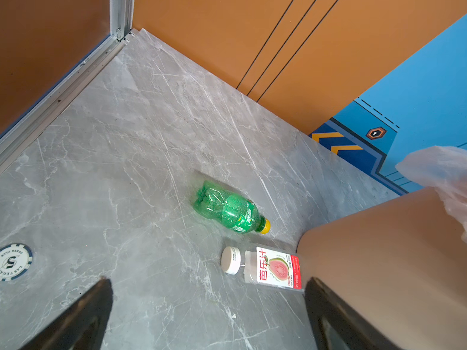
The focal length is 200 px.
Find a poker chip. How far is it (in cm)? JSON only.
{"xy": [10, 262], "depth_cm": 24.9}
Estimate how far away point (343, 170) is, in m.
0.64
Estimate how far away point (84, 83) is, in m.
0.40
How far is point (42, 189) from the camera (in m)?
0.29
